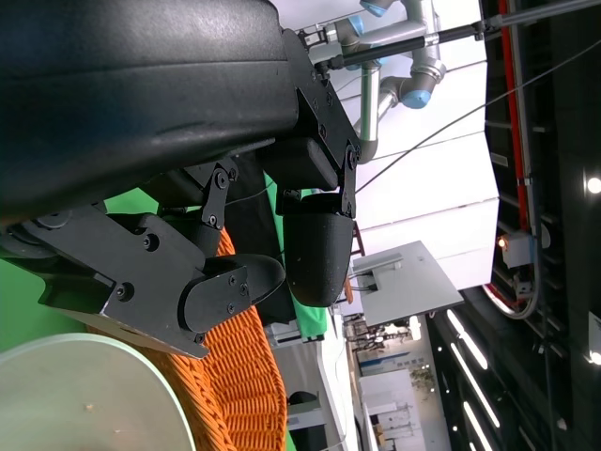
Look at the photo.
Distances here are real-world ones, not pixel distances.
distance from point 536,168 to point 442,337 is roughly 7.9 ft
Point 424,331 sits 15.5 ft from the camera.
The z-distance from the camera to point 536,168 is 11.7 ft.
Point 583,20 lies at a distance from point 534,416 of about 15.1 ft.
